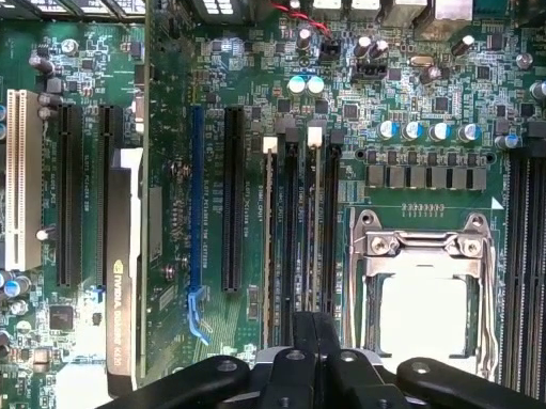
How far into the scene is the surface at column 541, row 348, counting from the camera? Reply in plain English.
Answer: The estimated depth of the surface at column 541, row 348 from the camera is 8.4 inches.
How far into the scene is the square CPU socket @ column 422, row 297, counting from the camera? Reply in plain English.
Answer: The estimated depth of the square CPU socket @ column 422, row 297 from the camera is 8.2 inches.
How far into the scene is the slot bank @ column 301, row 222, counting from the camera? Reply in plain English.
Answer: The estimated depth of the slot bank @ column 301, row 222 from the camera is 8.2 inches.
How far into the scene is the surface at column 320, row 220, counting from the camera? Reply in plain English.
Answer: The estimated depth of the surface at column 320, row 220 from the camera is 8.2 inches.
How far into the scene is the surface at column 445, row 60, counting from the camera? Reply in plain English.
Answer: The estimated depth of the surface at column 445, row 60 from the camera is 8.2 inches.
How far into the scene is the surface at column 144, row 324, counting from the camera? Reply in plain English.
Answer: The estimated depth of the surface at column 144, row 324 from the camera is 5.7 inches.
